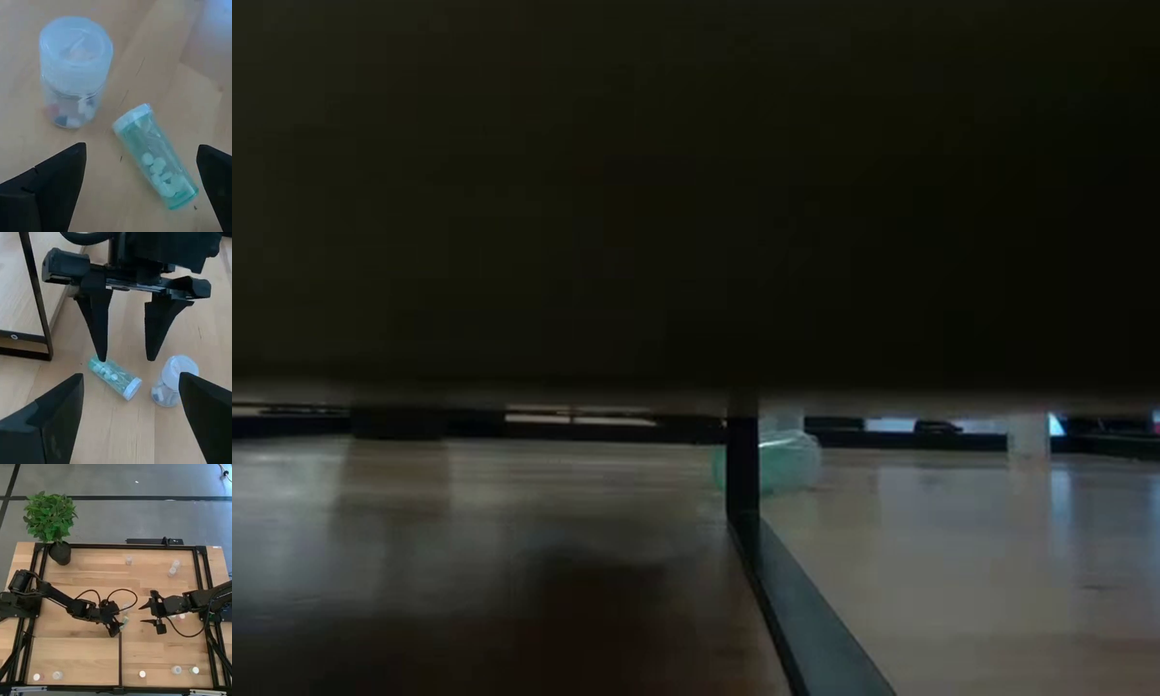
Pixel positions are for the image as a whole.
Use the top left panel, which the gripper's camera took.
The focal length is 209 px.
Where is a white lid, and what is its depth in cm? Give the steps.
Location: (73, 71)
Endpoints: (76, 17), (76, 94)
Apparent span = 94 - 17 = 77 px
Actual span ≈ 3.5 cm
Depth = focal length × actual span / apparent span = 209 × 3.5 / 77 = 9.5 cm
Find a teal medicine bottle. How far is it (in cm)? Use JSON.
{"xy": [155, 164], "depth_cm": 12.9}
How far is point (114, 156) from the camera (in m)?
0.138
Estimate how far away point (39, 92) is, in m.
0.142
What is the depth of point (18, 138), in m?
0.126
